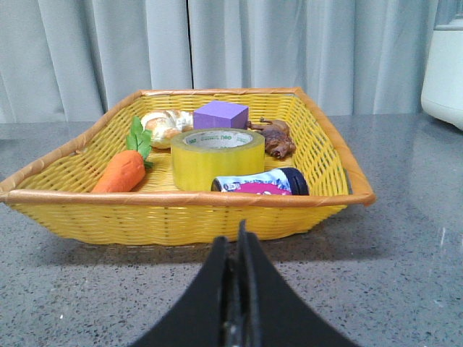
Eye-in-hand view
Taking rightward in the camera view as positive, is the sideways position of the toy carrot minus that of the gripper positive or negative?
negative
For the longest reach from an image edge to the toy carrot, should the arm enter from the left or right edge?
right
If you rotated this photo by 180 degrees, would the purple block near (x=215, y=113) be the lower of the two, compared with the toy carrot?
yes
